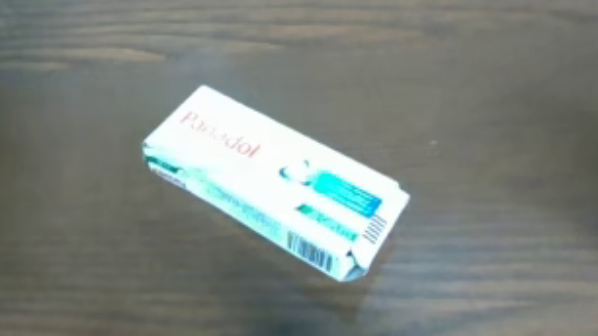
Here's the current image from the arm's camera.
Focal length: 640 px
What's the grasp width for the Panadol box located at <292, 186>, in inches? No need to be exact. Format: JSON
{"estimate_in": 2}
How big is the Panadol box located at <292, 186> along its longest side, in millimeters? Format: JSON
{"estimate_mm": 128}
